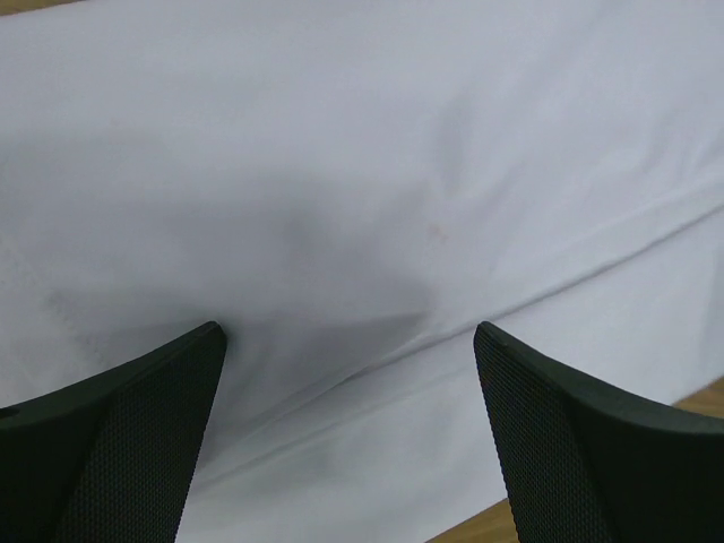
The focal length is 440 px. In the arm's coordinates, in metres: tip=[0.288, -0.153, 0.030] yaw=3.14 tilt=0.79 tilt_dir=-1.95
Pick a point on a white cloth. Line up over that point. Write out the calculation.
White cloth: at (347, 181)
Going straight down, the gripper lands at: (330, 319)
Error right in the picture: about 0.008 m
Error up in the picture: about 0.051 m
Picture right, in the arm's axes = (cos(yaw), sin(yaw)) = (cos(3.14), sin(3.14)) = (-1.000, 0.002)
Picture up, in the arm's axes = (-sin(yaw), cos(yaw)) = (-0.002, -1.000)
Move = error right * picture right + error up * picture up = 0.008 * (-1.000, 0.002) + 0.051 * (-0.002, -1.000) = (-0.008, -0.051) m
Goal = tip + move = (0.288, -0.153) + (-0.008, -0.051) = (0.280, -0.204) m
Length of the move = sqrt((-0.008)^2 + (-0.051)^2) = 0.052 m
Lined up before the move (within 0.02 m)? 0.052 >= 0.02, so no
